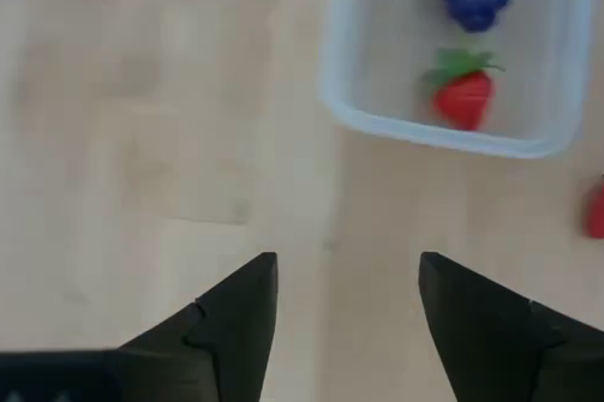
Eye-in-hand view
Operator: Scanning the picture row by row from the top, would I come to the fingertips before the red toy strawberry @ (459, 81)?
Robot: No.
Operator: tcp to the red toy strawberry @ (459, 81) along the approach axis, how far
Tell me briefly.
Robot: Still 4.8 in.
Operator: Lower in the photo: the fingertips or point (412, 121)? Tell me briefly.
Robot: In the photo, the fingertips appear lower than point (412, 121).
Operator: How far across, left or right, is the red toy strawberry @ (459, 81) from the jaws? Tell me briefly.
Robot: 2.6 in right or so.
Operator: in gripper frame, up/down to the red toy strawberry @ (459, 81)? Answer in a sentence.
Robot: Move 1.9 in up.
